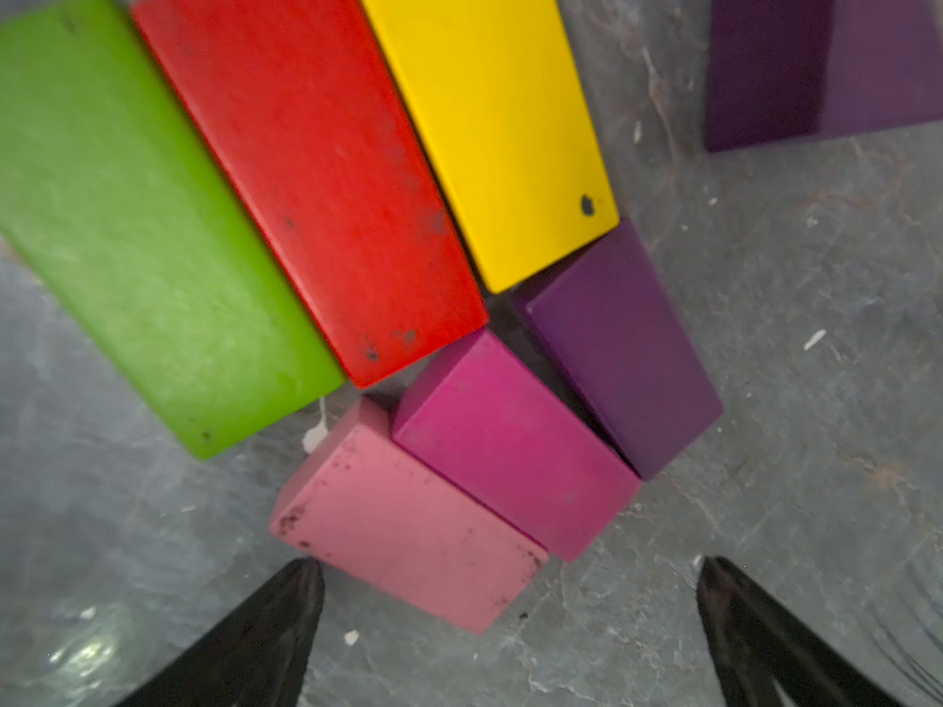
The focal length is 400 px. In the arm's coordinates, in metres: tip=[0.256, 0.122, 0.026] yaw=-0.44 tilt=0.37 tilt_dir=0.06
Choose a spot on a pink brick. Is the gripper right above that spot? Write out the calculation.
Pink brick: pixel (409, 538)
Where the gripper would land: (508, 564)
Offset right in the image ≈ -0.023 m
Offset up in the image ≈ 0.013 m
Image right, in the arm's axes = (cos(yaw), sin(yaw)) = (cos(-0.44), sin(-0.44)) = (0.905, -0.426)
Image up, in the arm's axes = (-sin(yaw), cos(yaw)) = (0.426, 0.905)
Move = offset right × image right + offset up × image up = -0.023 × (0.905, -0.426) + 0.013 × (0.426, 0.905) = (-0.015, 0.022) m
Target = tip + move = (0.256, 0.122) + (-0.015, 0.022) = (0.241, 0.144) m
Distance to move = √((-0.015)² + 0.022²) = 0.027 m
Lined up (within 0.02 m)? 0.027 ≥ 0.02, so no
